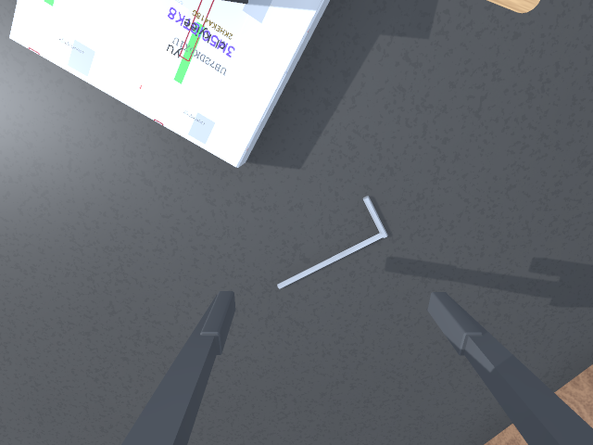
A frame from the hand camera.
Camera distance of the spot at (x=457, y=403)? Use mm.
247 mm
How far apart, point to point, are the spot at (x=8, y=277) and the spot at (x=147, y=201)? Use mm.
126 mm
what is distance of the hex key at (x=347, y=251) to the camera
Use mm.
193 mm
How much extra depth does the spot at (x=151, y=338) have over the spot at (x=225, y=166)? Use mm.
45 mm
what is distance of the spot at (x=8, y=277) to the camera
Use mm.
204 mm
Please report how much more distance separates the camera from the spot at (x=125, y=400) than from the spot at (x=147, y=201). Use mm.
60 mm
What's the depth to the spot at (x=318, y=167)? Use mm.
178 mm
How much distance lies between the hex key at (x=347, y=251) and the spot at (x=225, y=166), point to point? Use mm.
100 mm
